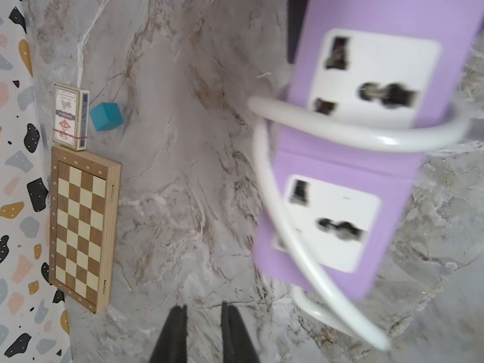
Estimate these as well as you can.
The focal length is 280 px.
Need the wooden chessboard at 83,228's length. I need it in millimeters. I make the wooden chessboard at 83,228 about 238 mm.
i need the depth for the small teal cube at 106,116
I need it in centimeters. About 38.5 cm.
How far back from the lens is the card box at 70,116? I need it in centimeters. About 42.8 cm.
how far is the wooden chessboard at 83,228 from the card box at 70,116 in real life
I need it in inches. The distance is about 6.4 in.
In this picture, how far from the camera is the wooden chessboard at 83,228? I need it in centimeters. The camera is 43.4 cm from the wooden chessboard at 83,228.
